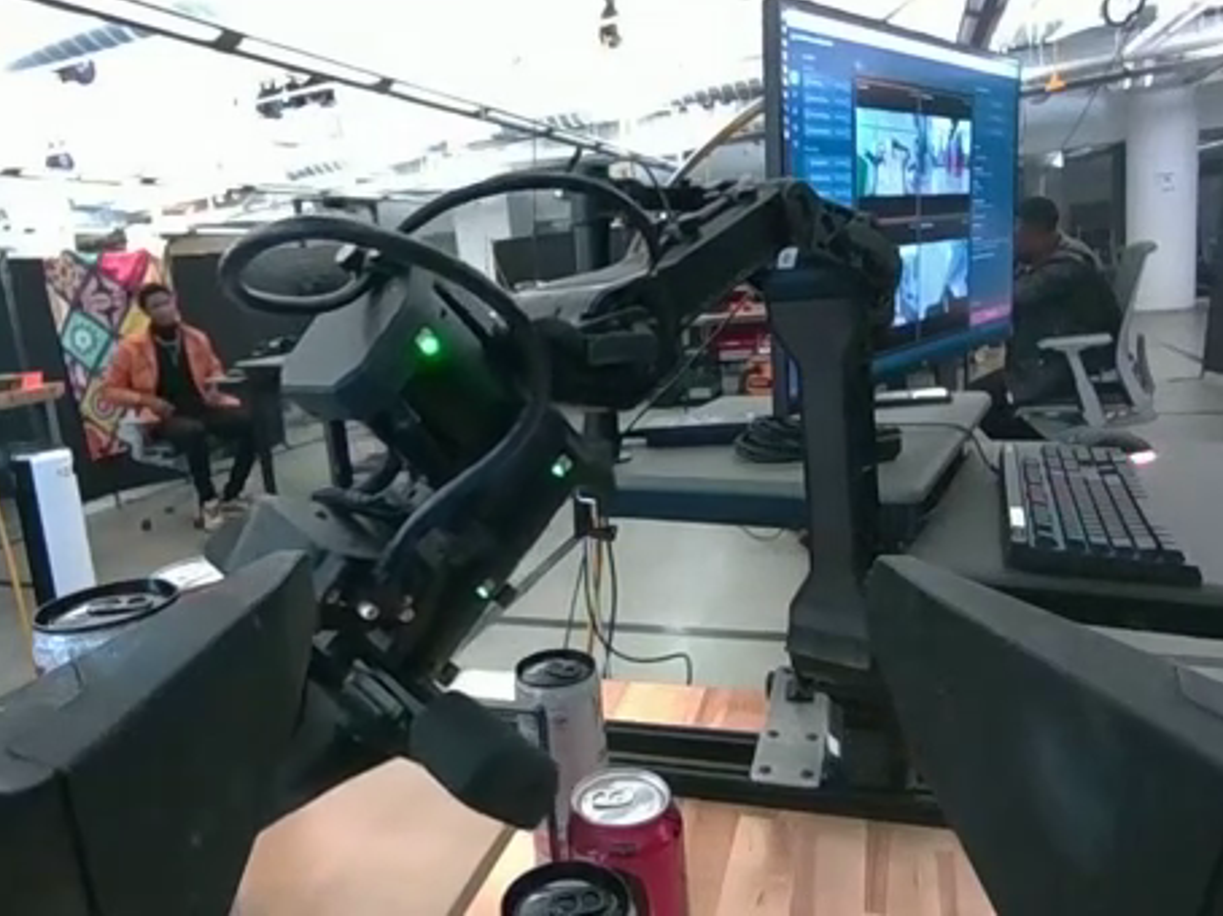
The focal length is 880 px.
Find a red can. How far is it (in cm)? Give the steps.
Pixel: (623, 831)
Endpoints: (569, 841), (682, 841)
Apparent size = 682 - 569 = 113 px
Physical size ≈ 6.1 cm
Distance from the camera = focal length * physical size / apparent size = 880 * 6.1 / 113 = 47.5 cm
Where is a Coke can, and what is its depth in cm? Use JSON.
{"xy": [556, 685], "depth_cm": 55.4}
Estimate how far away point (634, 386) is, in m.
0.388
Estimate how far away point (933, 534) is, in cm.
100.2
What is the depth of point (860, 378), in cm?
56.4
